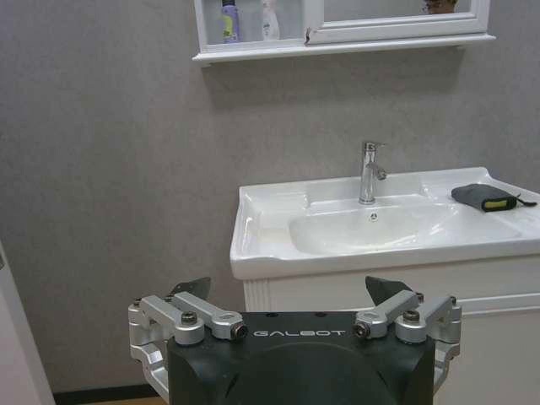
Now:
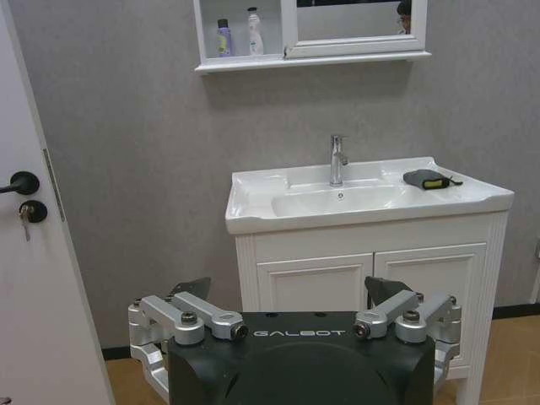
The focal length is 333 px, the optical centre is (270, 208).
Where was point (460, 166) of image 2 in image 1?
[519, 179]
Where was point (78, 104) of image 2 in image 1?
[51, 103]
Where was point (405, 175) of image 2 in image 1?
[454, 190]
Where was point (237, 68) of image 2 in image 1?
[246, 57]
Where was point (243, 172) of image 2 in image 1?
[253, 186]
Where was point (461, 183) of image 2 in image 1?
[534, 204]
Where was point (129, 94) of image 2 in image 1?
[114, 91]
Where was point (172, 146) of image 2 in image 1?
[167, 154]
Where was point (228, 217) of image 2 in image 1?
[234, 255]
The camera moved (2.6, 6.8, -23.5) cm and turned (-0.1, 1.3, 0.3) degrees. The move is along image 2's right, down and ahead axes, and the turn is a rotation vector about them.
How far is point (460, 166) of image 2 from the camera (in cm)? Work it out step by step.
Same point in image 1: (519, 179)
Lens distortion: small
With the camera's turn undone = (519, 179) rotated by (0.1, -1.3, -0.3) degrees = (507, 178)
Parallax in x = 507 − 460 = 47 px
Pixels from centre = 507 − 270 = 237 px
Depth = (focal length × move right − pixels from centre × move ahead) / parallax = (333 × 2.6 − 237 × (-23.5)) / 47 = (865.8 − (-5569.5)) / 47 = 6435.3 / 47 = 136.9 cm
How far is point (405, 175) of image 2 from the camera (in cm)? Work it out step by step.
Same point in image 1: (454, 190)
Lens distortion: small
With the camera's turn undone = (454, 190) rotated by (0.1, -1.3, -0.3) degrees = (444, 189)
Parallax in x = 444 − 405 = 39 px
Pixels from centre = 444 − 270 = 174 px
Depth = (focal length × move right − pixels from centre × move ahead) / parallax = (333 × 2.6 − 174 × (-23.5)) / 39 = (865.8 − (-4089)) / 39 = 4954.8 / 39 = 127.0 cm
